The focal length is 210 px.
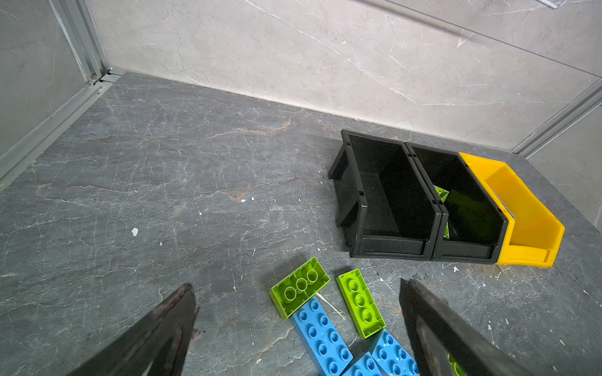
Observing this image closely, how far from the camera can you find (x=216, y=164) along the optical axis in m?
0.34

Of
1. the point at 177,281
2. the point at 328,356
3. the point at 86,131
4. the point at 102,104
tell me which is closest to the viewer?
the point at 328,356

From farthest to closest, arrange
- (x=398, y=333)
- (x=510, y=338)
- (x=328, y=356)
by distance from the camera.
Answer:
(x=510, y=338) > (x=398, y=333) > (x=328, y=356)

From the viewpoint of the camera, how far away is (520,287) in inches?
13.44

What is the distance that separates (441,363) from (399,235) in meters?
0.30

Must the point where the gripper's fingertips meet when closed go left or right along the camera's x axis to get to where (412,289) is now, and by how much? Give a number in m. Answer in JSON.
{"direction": "right", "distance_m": 0.043}

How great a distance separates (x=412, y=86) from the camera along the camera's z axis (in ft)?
1.74

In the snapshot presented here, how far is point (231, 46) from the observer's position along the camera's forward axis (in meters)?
0.44

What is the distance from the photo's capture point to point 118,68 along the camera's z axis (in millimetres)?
454

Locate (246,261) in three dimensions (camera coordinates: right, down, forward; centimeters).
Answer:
(-6.7, 9.6, 26.0)

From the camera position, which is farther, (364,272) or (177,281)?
(364,272)

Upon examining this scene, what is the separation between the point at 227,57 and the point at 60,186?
13.74 inches

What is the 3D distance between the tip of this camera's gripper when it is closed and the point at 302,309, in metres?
0.15

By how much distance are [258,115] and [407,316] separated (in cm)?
42.6

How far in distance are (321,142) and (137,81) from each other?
0.39 m

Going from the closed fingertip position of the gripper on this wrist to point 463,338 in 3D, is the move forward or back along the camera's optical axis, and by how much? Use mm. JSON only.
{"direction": "back", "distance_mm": 37}

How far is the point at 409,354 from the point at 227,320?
20.9 centimetres

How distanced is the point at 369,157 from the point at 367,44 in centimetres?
24.5

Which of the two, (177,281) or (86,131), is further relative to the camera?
(86,131)

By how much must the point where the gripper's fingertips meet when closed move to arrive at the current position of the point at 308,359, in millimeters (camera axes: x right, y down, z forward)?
(8, 123, 122)

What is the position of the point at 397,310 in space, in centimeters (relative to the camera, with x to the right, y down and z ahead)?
(12.2, 15.8, 26.9)

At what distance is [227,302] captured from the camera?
0.23 metres

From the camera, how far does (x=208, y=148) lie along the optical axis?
35.7 cm

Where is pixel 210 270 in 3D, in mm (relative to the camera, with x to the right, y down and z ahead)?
(-105, 100, 243)

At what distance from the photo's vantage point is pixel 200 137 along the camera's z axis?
0.37m

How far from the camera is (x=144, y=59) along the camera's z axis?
17.74 inches

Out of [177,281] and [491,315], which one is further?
[491,315]
